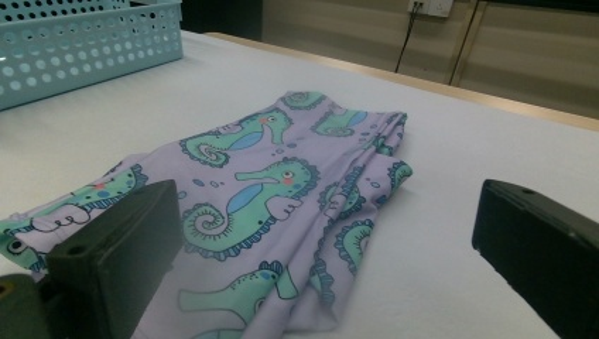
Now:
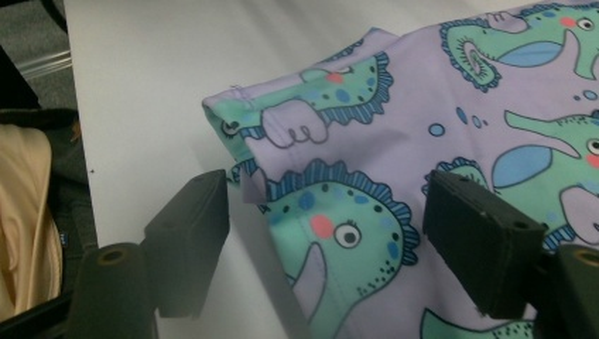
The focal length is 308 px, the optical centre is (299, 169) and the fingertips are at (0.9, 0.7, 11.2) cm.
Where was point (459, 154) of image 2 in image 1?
[196, 202]
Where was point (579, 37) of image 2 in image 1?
[270, 125]
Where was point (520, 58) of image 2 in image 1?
[241, 144]
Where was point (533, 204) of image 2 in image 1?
[252, 213]
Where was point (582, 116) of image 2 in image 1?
[278, 162]
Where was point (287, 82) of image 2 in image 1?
[60, 200]
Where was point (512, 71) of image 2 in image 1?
[237, 152]
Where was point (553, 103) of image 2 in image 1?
[262, 161]
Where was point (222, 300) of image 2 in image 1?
out of view
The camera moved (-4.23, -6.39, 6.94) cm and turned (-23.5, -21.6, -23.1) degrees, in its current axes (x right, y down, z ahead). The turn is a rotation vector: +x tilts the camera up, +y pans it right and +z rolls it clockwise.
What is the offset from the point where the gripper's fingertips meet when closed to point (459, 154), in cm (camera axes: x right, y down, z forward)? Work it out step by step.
In image 1: (196, 202)
Lens distortion: small
Corrected for the turn = (196, 202) rotated by (23.5, 21.6, 23.1) degrees = (333, 55)
Disparity in x = 333 - 459 = -126 px
Pixels from centre = 333 - 299 = 34 px
Depth = (focal length · move right - pixels from centre · move ahead) / disparity = (308 · (-4.23) - 34 · 6.94) / (-126) = (-1302.84 - 235.96) / (-126) = -1538.8 / (-126) = 12.2 cm
Right of the camera = (x - centre x) · depth / focal length = (459 - 299) · 12.2 / 308 = 6.3 cm
Down from the camera = (y - centre y) · depth / focal length = (154 - 169) · 12.2 / 308 = -0.6 cm
From the fingertips = (right, down, depth) - fingertips = (6.3, -0.6, 12.2) - (0.9, 0.7, 11.2) = (5.4, -1.3, 1.0) cm
Between the fingers? no
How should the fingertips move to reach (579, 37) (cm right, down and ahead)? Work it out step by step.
In image 1: (270, 125)
Lens distortion: small
Corrected for the turn = (270, 125) rotated by (23.5, 21.6, 23.1) degrees = (447, -8)
Disparity in x = 447 - 579 = -132 px
Pixels from centre = 447 - 299 = 148 px
Depth = (focal length · move right - pixels from centre · move ahead) / disparity = (308 · (-4.23) - 148 · 6.94) / (-132) = (-1302.84 - 1027.12) / (-132) = -2329.96 / (-132) = 17.7 cm
Right of the camera = (x - centre x) · depth / focal length = (579 - 299) · 17.7 / 308 = 16.1 cm
Down from the camera = (y - centre y) · depth / focal length = (37 - 169) · 17.7 / 308 = -7.6 cm
From the fingertips = (right, down, depth) - fingertips = (16.1, -7.6, 17.7) - (0.9, 0.7, 11.2) = (15.2, -8.3, 6.5) cm
Between the fingers? no
